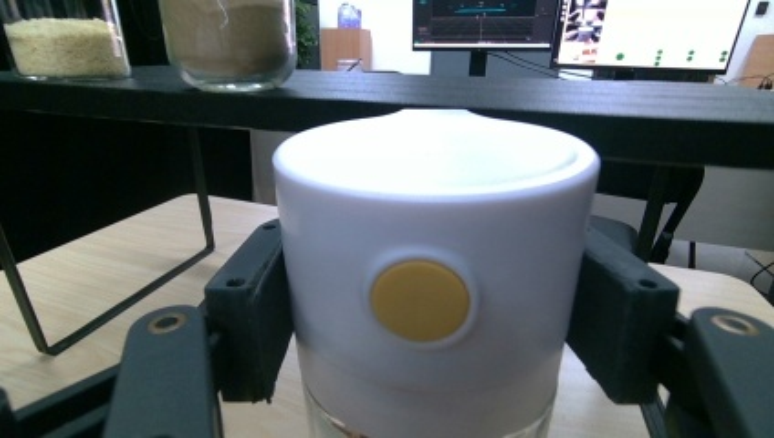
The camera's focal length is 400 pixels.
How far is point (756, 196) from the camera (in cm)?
130.7
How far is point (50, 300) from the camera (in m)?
0.39
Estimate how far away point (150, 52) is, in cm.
137.7
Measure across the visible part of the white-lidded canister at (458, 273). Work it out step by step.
Real size ≈ 5.2 cm
Opposite edges: (289, 273), (575, 273)
Apparent size = 575 - 289 = 286 px
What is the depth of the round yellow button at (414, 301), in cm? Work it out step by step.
Real size ≈ 1.5 cm
Opposite edges: (371, 301), (470, 301)
Apparent size = 470 - 371 = 99 px
Distance = focal length * real size / apparent size = 400 * 1.5 / 99 = 6.1 cm
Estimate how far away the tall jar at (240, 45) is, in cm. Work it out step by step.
Real size ≈ 5.7 cm
Opposite edges: (167, 45), (294, 45)
Apparent size = 294 - 167 = 127 px
Distance = focal length * real size / apparent size = 400 * 5.7 / 127 = 18.0 cm
